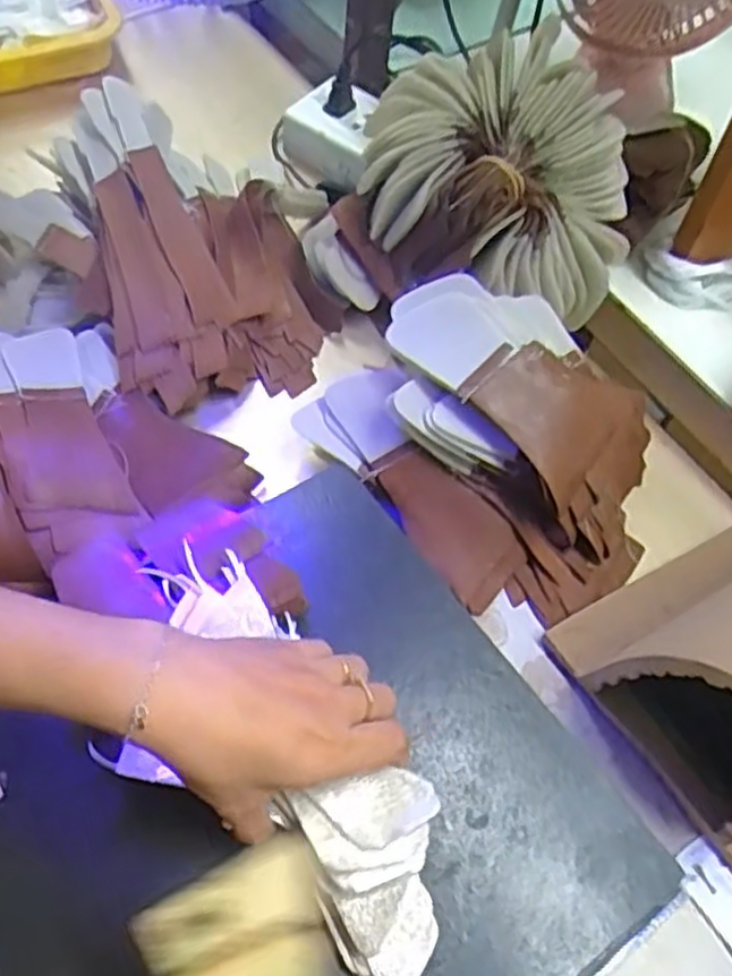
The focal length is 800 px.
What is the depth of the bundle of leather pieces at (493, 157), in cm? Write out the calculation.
Edges: (555, 19), (555, 312)
Real size: about 19.7 cm
Size in pixels = 312 - 19 = 293 px
Distance = focal length * real size / size in pixels = 800 * 19.7 / 293 = 53.8 cm
